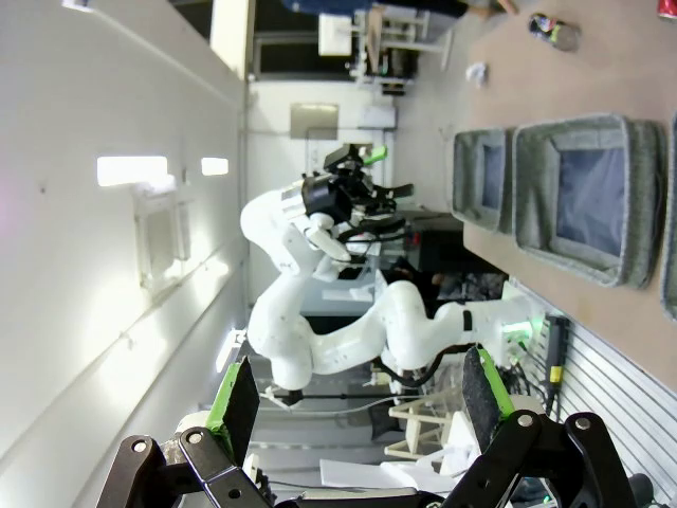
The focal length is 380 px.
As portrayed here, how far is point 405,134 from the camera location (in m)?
5.642

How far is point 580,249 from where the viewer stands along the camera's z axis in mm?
553

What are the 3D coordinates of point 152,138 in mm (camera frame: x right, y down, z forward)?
(-1532, -1046, 2910)

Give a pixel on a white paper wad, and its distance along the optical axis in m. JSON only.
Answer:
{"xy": [476, 72], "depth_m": 0.884}

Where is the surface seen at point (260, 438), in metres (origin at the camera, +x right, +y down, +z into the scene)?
(-0.718, 1.688, 3.442)

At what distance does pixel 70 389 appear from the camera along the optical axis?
174.3cm

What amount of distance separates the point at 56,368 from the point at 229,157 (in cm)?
420.7

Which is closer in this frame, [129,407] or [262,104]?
[129,407]

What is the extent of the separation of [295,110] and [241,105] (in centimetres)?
91.6

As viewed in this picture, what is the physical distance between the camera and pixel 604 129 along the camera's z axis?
44.8cm

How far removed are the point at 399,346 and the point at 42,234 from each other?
1829 mm

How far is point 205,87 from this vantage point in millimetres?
4152

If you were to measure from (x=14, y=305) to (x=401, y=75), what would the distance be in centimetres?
556.1

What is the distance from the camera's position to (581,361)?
72.7 cm

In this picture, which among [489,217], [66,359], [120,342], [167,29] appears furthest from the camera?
[167,29]

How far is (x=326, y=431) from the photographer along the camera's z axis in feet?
11.795

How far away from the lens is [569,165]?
57.0cm

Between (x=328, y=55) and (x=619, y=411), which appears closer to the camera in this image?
(x=619, y=411)
